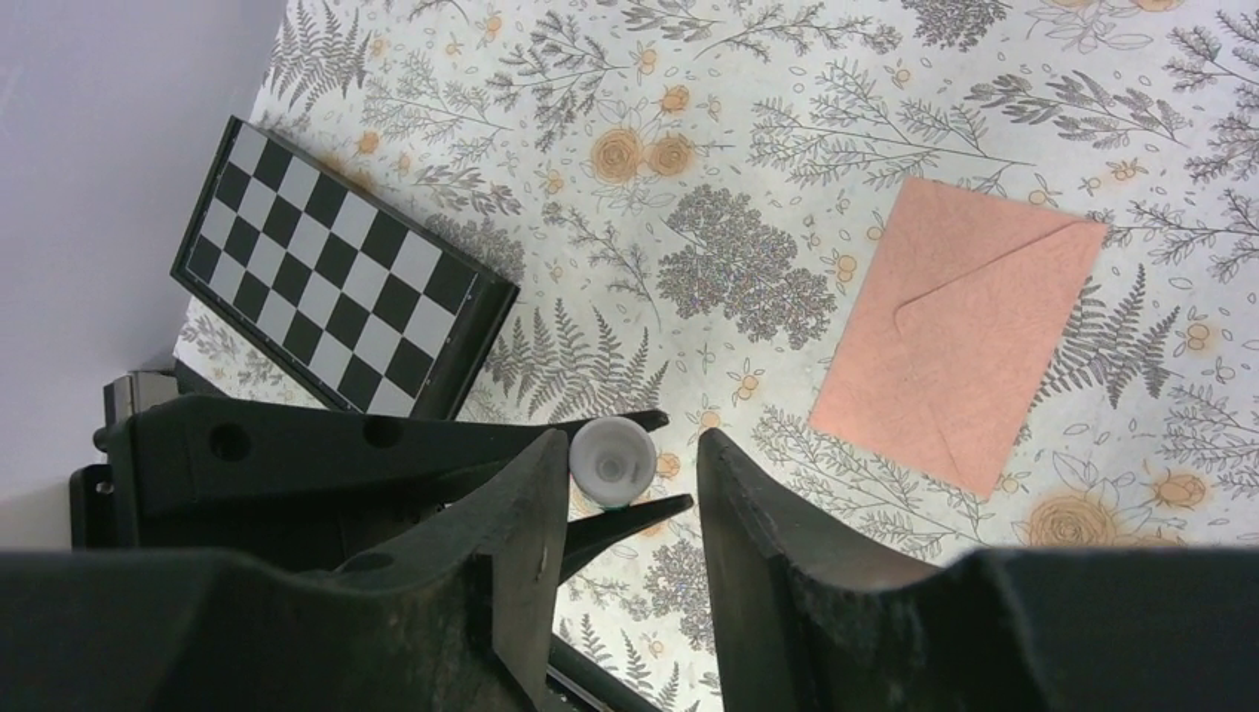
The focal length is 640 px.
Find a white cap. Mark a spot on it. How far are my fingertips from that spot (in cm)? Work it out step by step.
Where the fingertips would meet: at (632, 442), depth ~ 14.9 cm
White cap: at (613, 448), depth ~ 14.8 cm
Ahead = object depth - fingertip depth = 14.8 - 14.9 = -0.1 cm
Right of the fingertips ~ -0.4 cm
Down from the fingertips ~ 0.1 cm
Total distance = sqrt(ahead**2 + right**2 + down**2) = sqrt((-0.1)**2 + (-0.4)**2 + 0.1**2) = 0.4 cm
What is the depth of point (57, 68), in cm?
51.0
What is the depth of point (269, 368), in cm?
58.4
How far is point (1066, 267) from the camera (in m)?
0.352
